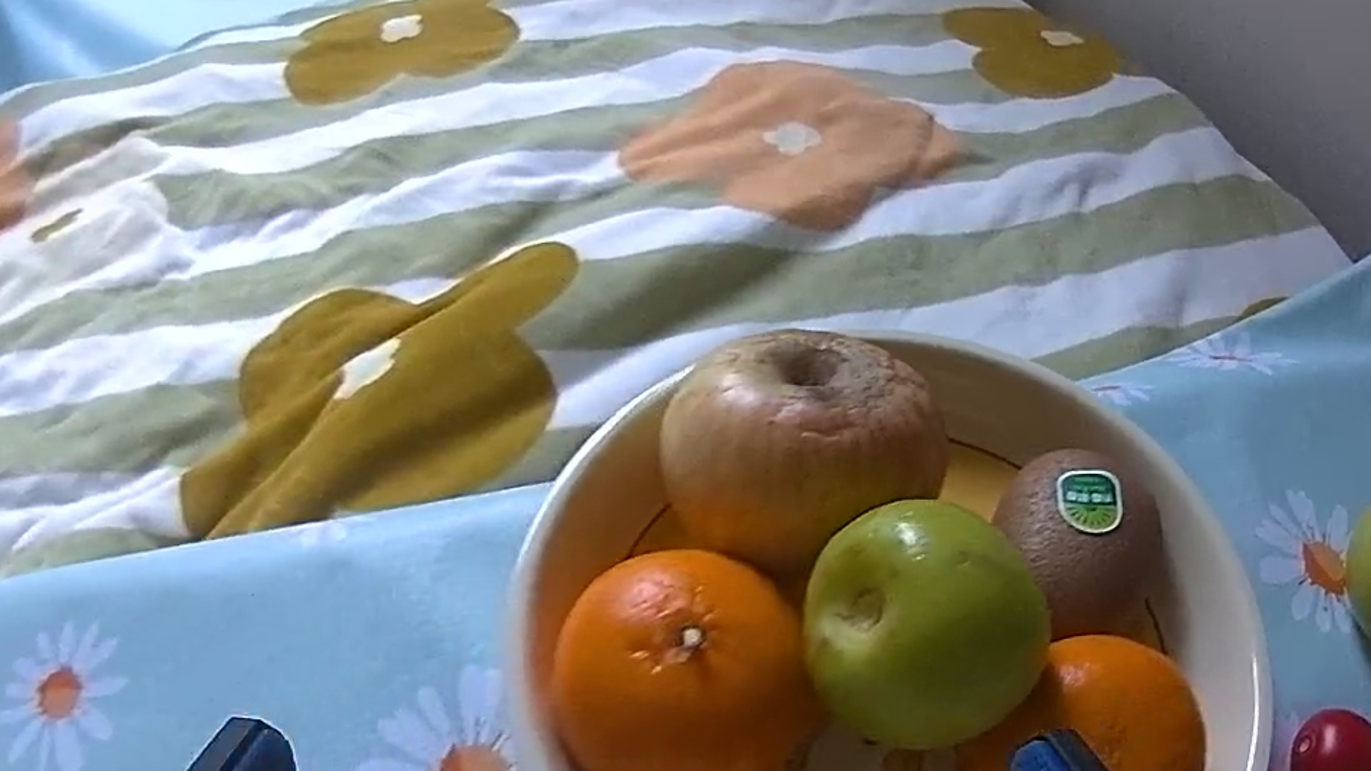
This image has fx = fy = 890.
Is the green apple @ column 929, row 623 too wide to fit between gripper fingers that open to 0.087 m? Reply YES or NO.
NO

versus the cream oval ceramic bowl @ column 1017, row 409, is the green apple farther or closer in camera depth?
closer

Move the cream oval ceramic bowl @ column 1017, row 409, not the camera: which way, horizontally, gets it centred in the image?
left

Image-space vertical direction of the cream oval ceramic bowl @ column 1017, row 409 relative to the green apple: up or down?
up

